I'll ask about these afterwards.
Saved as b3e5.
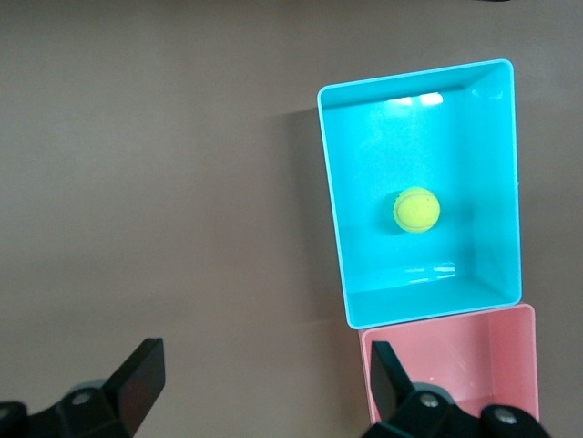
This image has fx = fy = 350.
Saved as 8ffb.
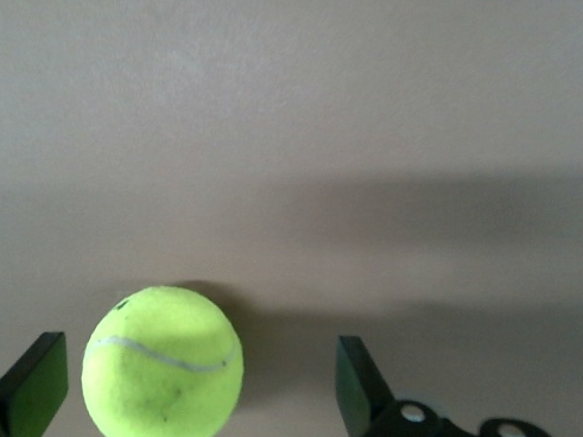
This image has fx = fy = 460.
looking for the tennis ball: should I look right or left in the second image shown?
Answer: left
